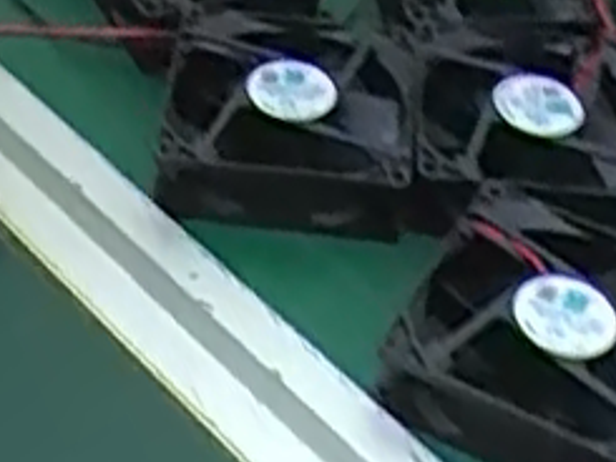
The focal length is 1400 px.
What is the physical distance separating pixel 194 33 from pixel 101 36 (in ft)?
0.11

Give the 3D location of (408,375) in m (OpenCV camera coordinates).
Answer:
(0.027, 0.039, 0.388)

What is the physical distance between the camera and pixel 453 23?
0.49 m

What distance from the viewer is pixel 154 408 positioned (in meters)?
0.51

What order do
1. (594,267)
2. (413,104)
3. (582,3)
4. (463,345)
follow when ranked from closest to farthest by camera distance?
(463,345) < (594,267) < (413,104) < (582,3)

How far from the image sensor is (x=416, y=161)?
1.423ft

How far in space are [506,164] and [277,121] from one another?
0.07m

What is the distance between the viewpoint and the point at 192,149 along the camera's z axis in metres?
0.42

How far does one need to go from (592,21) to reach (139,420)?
0.22 m

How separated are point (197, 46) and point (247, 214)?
7.3 cm

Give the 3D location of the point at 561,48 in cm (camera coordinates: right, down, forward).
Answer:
(8.7, -6.3, 48.4)

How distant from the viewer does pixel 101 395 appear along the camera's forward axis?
499 millimetres

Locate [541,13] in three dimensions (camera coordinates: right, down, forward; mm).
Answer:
(84, -78, 505)

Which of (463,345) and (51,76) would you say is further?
(51,76)

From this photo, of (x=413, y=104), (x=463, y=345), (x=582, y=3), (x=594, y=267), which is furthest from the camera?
(x=582, y=3)

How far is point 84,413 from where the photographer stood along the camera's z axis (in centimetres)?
50.4

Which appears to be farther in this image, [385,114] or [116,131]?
[116,131]

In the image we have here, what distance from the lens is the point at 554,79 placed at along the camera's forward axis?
470mm

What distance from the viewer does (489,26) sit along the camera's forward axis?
19.51 inches

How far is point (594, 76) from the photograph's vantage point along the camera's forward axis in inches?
18.67

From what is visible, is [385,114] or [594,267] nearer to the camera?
[594,267]

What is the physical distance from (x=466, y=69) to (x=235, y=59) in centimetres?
8.0

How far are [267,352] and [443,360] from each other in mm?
50
